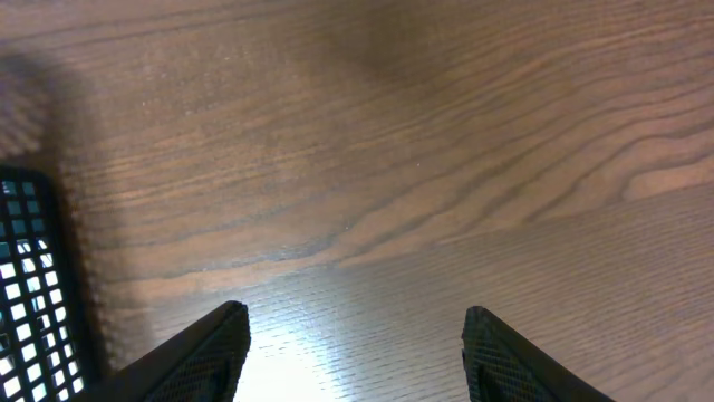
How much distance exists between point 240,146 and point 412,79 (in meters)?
0.14

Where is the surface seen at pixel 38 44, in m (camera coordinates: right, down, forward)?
(-0.226, -0.111, 0.257)

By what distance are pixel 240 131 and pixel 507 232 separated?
0.21 m

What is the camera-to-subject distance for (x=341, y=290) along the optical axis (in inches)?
10.57

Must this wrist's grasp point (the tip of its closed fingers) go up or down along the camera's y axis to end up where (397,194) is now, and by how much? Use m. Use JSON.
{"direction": "up", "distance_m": 0.038}

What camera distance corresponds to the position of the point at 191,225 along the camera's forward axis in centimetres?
26.4

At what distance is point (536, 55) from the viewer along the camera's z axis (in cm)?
26.7

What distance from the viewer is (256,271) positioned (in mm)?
266

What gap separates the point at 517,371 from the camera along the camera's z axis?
66 millimetres

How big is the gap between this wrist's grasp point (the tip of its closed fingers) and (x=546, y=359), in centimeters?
4.6

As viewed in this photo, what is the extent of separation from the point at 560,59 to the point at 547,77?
1.7 cm

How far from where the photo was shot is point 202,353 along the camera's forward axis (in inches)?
2.70

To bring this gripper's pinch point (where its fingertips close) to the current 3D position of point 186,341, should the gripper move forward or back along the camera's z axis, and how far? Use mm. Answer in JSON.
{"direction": "back", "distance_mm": 27}

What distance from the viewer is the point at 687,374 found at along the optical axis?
0.28 metres

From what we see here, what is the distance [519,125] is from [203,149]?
23.3cm

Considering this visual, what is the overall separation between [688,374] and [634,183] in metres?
0.15

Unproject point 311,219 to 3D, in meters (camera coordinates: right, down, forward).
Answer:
(-0.031, 0.015, 0.266)

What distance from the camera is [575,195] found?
0.888 ft

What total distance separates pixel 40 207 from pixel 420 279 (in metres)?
0.27

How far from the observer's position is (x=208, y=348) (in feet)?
0.23

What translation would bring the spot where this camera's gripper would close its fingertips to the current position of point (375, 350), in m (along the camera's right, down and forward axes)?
(0.016, 0.078, 0.176)

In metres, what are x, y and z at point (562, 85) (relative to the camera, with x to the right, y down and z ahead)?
(0.156, -0.085, 0.268)
